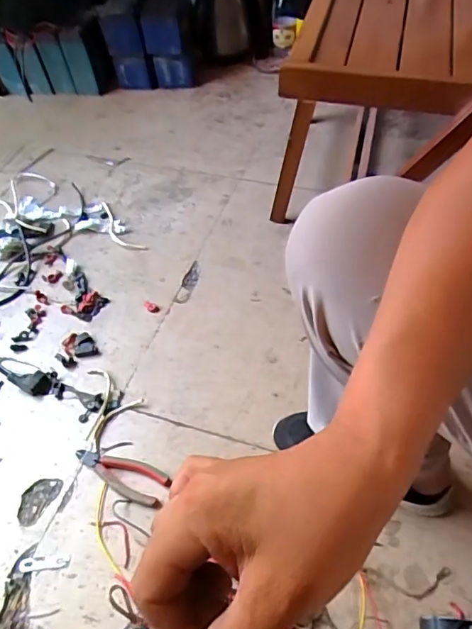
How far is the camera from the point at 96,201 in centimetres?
110.6

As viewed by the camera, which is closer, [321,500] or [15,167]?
[321,500]

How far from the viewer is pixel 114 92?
1.39m

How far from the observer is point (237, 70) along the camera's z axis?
1384 millimetres

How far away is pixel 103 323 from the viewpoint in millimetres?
891

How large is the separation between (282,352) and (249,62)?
989mm

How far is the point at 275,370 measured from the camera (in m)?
0.79

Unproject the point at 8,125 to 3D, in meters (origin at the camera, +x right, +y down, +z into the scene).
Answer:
(-0.613, -0.510, 1.333)

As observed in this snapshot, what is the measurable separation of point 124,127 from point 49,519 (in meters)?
0.99

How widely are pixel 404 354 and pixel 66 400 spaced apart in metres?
0.68

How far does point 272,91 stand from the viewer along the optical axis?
131.6 centimetres

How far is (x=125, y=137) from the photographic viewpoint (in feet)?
4.13

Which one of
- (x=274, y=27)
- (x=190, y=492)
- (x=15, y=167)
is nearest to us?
(x=190, y=492)

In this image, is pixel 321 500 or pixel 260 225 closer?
pixel 321 500

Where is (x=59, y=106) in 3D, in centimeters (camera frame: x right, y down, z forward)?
(-49.3, -58.5, 138.5)

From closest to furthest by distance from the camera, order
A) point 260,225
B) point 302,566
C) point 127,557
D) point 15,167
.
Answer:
point 302,566 → point 127,557 → point 260,225 → point 15,167

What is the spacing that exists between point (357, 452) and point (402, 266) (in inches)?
4.33

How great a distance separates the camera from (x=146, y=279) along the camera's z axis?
3.094ft

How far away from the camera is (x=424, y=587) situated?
23.15 inches

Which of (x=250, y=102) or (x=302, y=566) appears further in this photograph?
(x=250, y=102)

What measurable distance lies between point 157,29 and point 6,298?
2.617 feet

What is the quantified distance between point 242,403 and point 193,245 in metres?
0.37

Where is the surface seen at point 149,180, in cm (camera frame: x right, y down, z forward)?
(-19.8, -30.7, 112.5)
